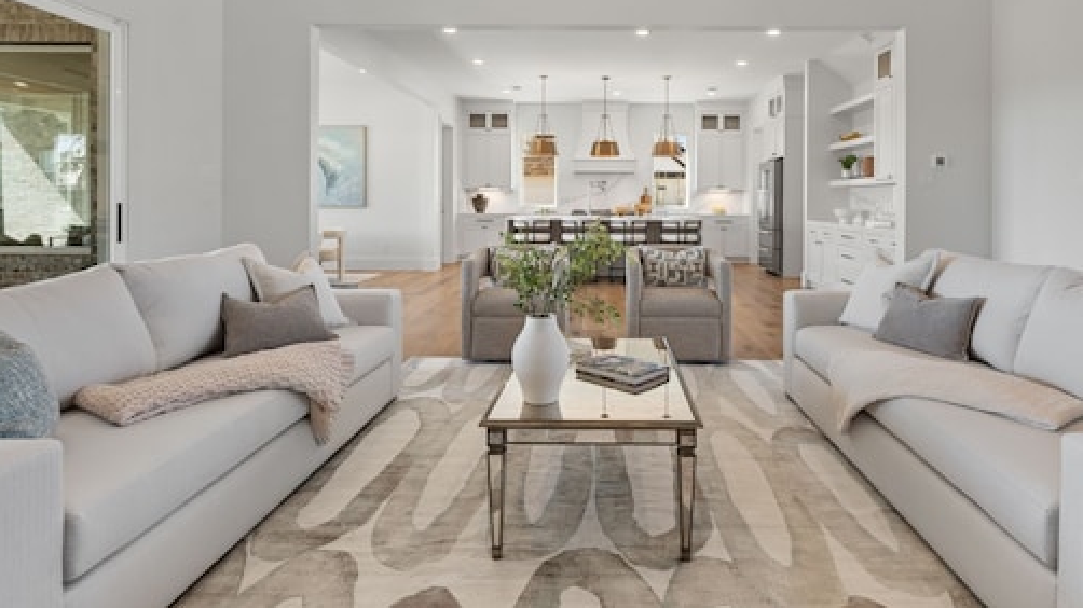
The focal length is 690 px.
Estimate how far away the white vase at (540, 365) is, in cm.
258.8
